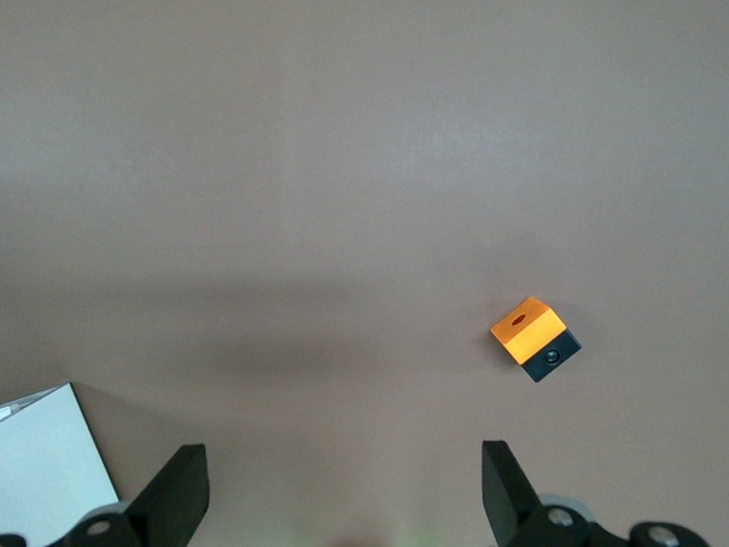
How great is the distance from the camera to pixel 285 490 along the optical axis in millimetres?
676

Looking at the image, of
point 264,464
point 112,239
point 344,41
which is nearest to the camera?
point 344,41

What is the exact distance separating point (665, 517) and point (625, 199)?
46.7cm

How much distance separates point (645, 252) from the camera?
0.602 meters

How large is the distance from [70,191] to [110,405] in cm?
29.9

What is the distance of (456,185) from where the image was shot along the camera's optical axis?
1.966ft

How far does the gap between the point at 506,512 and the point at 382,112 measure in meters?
0.539

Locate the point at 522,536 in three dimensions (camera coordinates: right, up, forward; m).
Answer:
(0.034, -0.057, 0.098)

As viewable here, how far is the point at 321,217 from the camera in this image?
612 millimetres

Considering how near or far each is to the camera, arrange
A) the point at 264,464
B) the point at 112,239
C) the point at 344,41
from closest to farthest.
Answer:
the point at 344,41, the point at 112,239, the point at 264,464

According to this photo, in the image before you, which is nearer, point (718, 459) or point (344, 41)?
point (344, 41)

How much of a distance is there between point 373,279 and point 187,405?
1.042 feet

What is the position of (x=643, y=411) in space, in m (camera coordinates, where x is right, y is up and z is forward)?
(0.390, -0.192, 0.636)

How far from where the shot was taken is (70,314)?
645 millimetres

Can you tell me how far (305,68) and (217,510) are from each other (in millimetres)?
629

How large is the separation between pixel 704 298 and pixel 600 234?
169 millimetres

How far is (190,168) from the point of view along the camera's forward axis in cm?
60.9

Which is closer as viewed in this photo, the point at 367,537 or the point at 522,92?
the point at 522,92

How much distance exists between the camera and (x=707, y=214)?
23.28 inches

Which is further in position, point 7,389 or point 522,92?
point 7,389

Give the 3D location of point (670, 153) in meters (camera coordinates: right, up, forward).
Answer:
(0.390, 0.152, 0.582)

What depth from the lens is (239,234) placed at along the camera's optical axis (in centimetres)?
62.0

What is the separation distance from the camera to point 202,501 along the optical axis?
15.0 cm
